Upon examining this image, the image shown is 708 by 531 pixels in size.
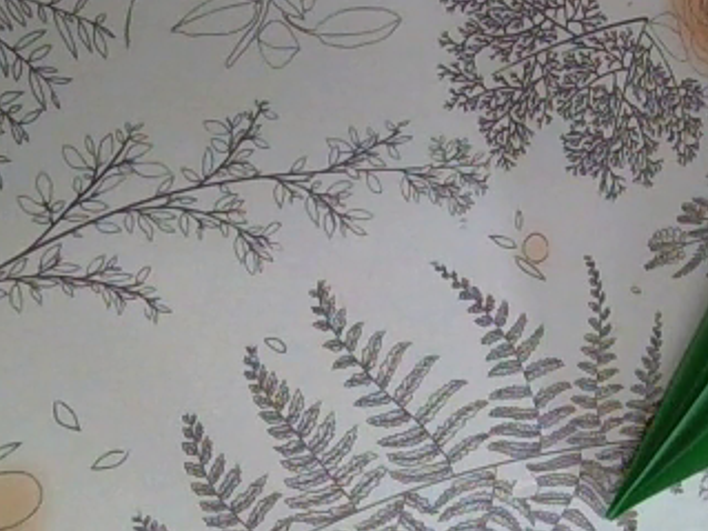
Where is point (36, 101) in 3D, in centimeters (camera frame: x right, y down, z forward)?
(-5.9, -3.1, 16.2)

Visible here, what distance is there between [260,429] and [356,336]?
0.028 metres

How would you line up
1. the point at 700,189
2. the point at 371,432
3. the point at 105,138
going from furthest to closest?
the point at 700,189, the point at 371,432, the point at 105,138

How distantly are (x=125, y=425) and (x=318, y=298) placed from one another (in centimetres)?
4.6

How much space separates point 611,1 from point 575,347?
88mm

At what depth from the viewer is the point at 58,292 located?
16.6 centimetres

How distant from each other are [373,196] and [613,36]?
0.257 feet

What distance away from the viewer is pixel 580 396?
21.7cm

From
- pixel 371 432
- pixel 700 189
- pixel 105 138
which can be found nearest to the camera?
pixel 105 138

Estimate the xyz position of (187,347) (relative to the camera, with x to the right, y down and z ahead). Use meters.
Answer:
(-0.033, 0.016, 0.177)

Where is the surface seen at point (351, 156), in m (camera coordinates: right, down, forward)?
(0.000, -0.024, 0.187)

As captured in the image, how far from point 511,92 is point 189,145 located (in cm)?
7.8

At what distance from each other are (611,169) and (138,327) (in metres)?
0.121

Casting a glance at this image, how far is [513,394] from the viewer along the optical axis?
20.9cm

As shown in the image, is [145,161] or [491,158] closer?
[145,161]

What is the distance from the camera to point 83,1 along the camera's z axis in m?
0.163

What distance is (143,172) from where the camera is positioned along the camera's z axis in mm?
170

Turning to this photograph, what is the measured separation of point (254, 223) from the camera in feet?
0.591

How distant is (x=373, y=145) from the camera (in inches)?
7.45

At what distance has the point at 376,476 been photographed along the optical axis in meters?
0.196

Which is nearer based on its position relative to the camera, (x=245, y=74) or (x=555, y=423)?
(x=245, y=74)

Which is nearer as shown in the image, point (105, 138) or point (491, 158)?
point (105, 138)

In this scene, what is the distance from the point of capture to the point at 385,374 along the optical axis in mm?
195
